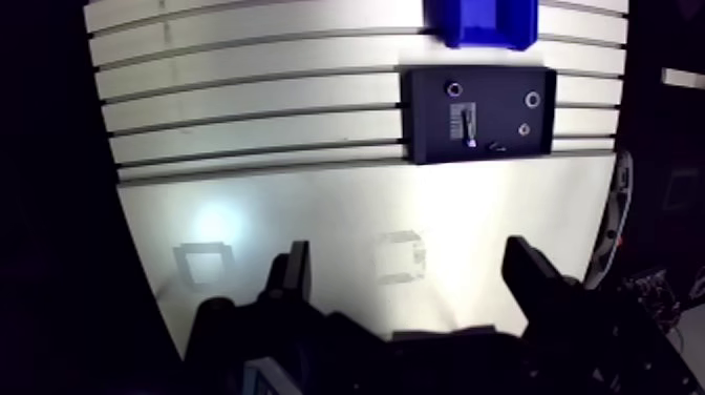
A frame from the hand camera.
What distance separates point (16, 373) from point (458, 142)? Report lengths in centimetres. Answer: approx. 249.1 centimetres
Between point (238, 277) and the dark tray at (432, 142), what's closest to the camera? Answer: the dark tray at (432, 142)
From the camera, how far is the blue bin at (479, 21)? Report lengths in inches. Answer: approx. 18.4 inches
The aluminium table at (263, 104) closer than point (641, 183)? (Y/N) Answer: Y
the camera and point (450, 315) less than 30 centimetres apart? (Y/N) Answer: N
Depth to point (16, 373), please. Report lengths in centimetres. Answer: approx. 158.9 centimetres
